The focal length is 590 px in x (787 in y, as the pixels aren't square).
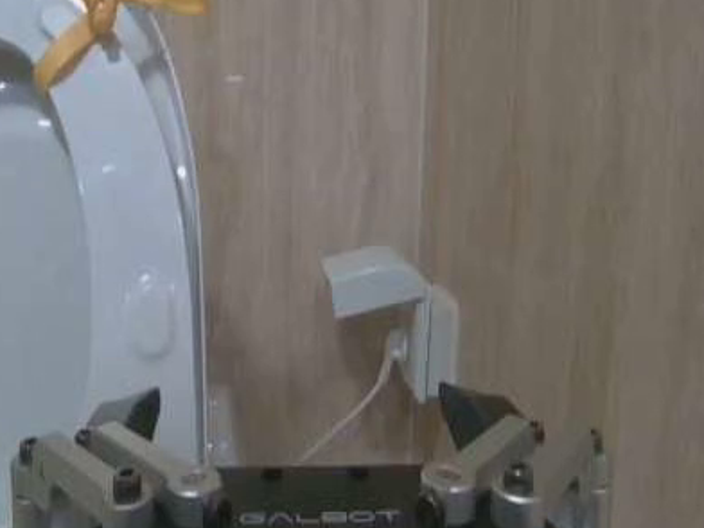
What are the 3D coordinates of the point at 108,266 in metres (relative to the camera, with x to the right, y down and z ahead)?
(-0.191, 0.001, 0.436)

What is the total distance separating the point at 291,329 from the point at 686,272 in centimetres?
48.2

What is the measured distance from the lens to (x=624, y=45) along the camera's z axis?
43.2cm

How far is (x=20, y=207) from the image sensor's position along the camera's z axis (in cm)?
47.8

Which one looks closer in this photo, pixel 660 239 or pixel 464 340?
pixel 660 239

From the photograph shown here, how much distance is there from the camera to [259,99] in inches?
29.38

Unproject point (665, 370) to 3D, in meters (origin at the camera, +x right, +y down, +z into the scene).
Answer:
(0.198, 0.050, 0.397)

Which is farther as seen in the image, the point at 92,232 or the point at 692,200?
the point at 92,232

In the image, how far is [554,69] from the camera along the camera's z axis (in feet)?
1.715

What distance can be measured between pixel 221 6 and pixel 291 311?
12.38 inches

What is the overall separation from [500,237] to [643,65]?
225 millimetres

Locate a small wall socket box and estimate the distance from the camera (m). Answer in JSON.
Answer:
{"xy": [387, 300], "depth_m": 0.665}

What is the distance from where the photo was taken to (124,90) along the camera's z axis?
457 mm

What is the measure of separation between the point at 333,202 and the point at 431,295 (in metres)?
0.171

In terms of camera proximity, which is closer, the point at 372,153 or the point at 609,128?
the point at 609,128

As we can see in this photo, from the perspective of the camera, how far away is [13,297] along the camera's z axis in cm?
47.5

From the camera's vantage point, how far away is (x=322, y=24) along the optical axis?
2.483ft

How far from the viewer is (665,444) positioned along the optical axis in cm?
39.6
